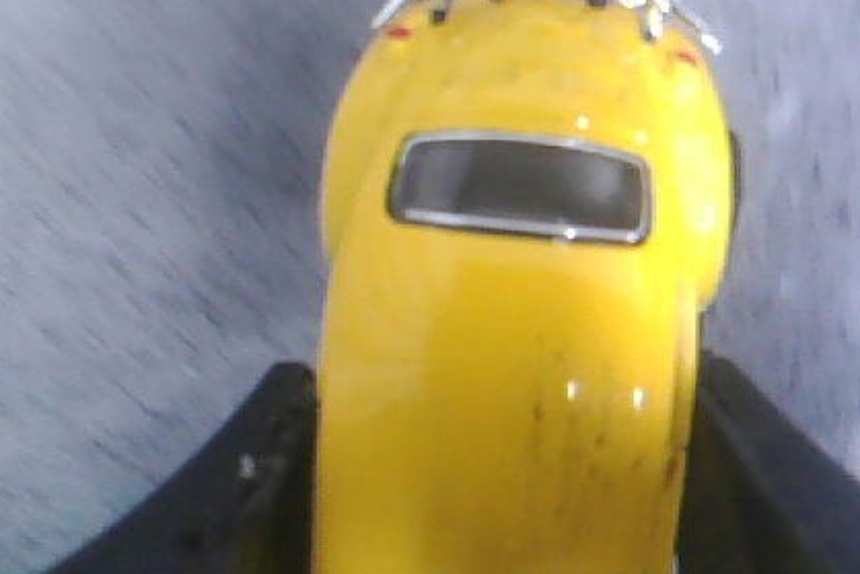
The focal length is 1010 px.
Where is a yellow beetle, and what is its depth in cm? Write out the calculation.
Position in the image: (529, 171)
Opposite edges: (321, 341), (695, 368)
Size in the image = sqrt((695 - 321)^2 + (368 - 341)^2) = 375 px
True size: about 3.7 cm
Distance from the camera = focal length * true size / size in the image = 1010 * 3.7 / 375 = 10.0 cm
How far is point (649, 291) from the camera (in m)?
0.096
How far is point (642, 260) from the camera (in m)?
0.097
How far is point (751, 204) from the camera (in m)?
0.174
